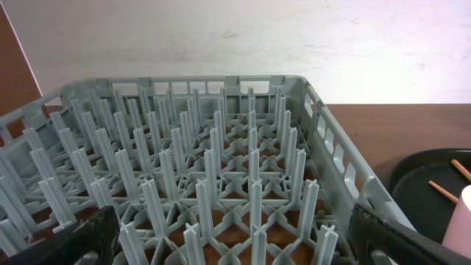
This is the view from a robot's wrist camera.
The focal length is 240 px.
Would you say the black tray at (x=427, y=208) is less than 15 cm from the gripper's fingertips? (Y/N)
N.
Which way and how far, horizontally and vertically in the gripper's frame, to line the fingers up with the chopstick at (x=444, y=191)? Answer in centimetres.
28.7 cm to the right; 14.4 cm down.
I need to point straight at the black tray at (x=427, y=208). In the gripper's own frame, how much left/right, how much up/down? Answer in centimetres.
25.1 cm to the right; 15.2 cm down.
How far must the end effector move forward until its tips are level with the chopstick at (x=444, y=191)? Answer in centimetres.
18.7 cm.
